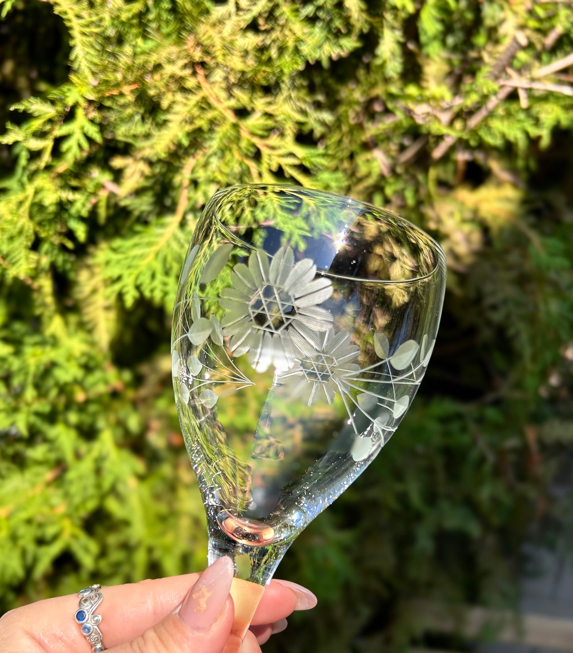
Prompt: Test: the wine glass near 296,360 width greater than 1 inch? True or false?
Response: True

